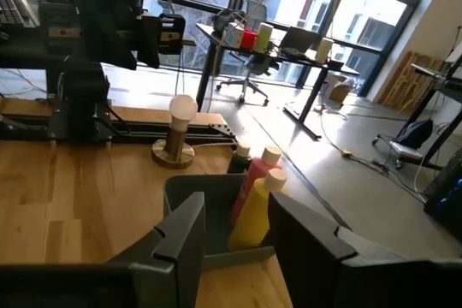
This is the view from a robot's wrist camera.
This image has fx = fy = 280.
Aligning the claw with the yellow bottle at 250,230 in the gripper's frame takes 4 centimetres to the right and 20 centimetres down.
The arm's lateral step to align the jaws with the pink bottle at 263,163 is 7 centimetres to the right.
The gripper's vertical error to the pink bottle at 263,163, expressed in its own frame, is 11 centimetres down.
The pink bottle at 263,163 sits 44 centimetres from the camera.
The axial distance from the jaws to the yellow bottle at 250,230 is 25 centimetres.
